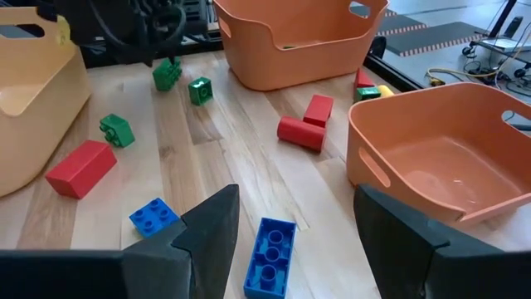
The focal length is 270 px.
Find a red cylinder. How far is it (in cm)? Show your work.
Pixel: (297, 132)
Opposite edges: (278, 125), (324, 140)
Size in pixels = sqrt((324 - 278)^2 + (140 - 125)^2) = 48 px
True size: about 6.2 cm
Distance from the camera = focal length * true size / size in pixels = 270 * 6.2 / 48 = 34.9 cm
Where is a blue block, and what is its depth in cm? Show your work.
Pixel: (268, 271)
Opposite edges: (251, 256), (290, 263)
Size in pixels = sqrt((290 - 251)^2 + (263 - 256)^2) = 40 px
True size: about 3.2 cm
Distance from the camera = focal length * true size / size in pixels = 270 * 3.2 / 40 = 21.6 cm
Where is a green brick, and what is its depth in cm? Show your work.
Pixel: (114, 127)
Opposite edges: (107, 115), (125, 146)
Size in pixels = sqrt((125 - 107)^2 + (146 - 115)^2) = 36 px
True size: about 4.5 cm
Distance from the camera = focal length * true size / size in pixels = 270 * 4.5 / 36 = 33.8 cm
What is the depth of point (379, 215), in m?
0.083
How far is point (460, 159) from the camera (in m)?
0.336
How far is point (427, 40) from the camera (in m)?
3.084
